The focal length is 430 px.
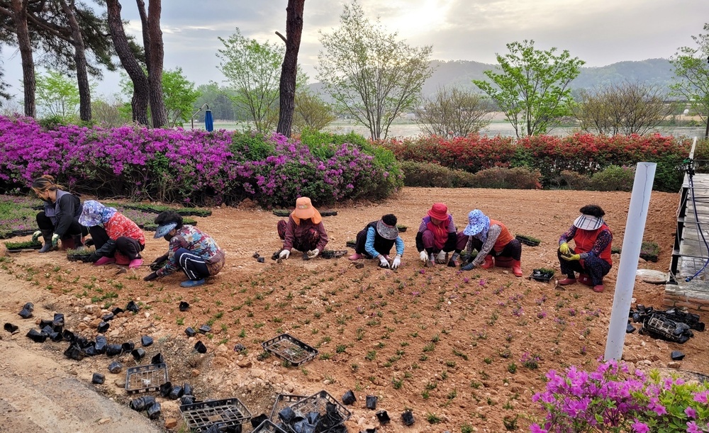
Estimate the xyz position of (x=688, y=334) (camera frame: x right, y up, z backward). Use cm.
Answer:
(282, -99, -365)

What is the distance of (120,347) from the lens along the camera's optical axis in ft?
11.4

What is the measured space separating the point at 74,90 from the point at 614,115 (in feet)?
106

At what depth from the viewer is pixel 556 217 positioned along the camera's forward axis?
27.1 ft

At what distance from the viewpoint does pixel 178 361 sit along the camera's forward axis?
133 inches

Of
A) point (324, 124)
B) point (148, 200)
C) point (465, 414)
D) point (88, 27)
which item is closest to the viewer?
point (465, 414)

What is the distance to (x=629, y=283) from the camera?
2.76 metres

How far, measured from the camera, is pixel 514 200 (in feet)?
32.3

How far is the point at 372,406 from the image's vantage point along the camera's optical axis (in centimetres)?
281

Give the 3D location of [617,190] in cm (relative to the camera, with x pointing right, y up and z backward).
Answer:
(696, 69, -1145)

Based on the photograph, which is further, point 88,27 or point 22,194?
point 88,27

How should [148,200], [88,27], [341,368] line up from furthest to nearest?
[88,27], [148,200], [341,368]

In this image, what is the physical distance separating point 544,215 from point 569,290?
164 inches

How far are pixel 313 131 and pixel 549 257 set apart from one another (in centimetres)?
744

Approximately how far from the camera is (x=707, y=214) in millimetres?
7027

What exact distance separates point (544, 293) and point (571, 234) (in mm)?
792

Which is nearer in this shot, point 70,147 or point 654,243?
point 654,243

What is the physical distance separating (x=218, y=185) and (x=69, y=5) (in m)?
11.0

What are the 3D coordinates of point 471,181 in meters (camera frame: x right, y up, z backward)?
(3.40, 1.03, -12.63)

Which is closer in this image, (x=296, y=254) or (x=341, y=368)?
(x=341, y=368)

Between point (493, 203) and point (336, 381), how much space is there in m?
7.36

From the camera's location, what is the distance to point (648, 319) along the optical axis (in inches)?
150

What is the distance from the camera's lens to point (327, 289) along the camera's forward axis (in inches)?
183
